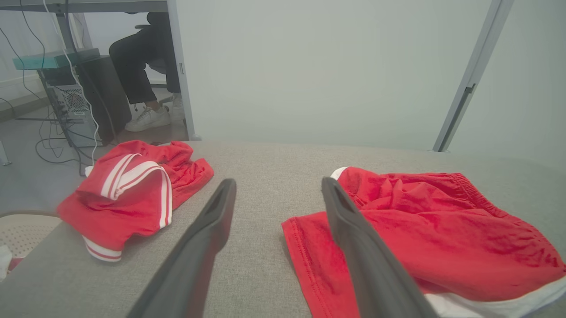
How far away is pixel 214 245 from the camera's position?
7.7 cm

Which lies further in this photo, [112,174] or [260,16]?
[260,16]

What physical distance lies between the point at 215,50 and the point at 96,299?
739 millimetres

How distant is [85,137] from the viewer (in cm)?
122.2

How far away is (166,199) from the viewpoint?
1.002ft

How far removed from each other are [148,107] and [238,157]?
1480 millimetres

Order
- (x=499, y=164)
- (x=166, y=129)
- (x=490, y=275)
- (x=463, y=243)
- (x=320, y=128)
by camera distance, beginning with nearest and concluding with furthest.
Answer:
(x=490, y=275)
(x=463, y=243)
(x=499, y=164)
(x=320, y=128)
(x=166, y=129)

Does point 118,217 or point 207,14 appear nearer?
point 118,217

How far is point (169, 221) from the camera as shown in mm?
286

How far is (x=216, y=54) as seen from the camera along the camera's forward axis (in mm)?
730

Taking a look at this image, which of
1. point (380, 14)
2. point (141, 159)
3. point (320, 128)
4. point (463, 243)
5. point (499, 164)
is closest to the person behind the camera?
point (463, 243)

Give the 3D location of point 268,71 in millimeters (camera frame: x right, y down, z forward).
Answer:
(-51, -341, 752)

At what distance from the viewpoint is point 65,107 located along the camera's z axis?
113.8 centimetres

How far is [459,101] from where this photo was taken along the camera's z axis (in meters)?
0.78

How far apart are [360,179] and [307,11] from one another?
59.5 cm

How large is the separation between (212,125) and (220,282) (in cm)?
73.3

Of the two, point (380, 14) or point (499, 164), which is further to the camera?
point (380, 14)

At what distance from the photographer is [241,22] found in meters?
0.68

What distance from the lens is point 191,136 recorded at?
2.928ft

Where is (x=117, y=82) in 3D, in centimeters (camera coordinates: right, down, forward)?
(-110.6, -58.3, 141.0)

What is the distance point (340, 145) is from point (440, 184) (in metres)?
0.55

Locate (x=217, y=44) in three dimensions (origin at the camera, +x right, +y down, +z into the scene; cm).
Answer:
(-21.8, -41.6, 71.3)

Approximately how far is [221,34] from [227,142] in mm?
407
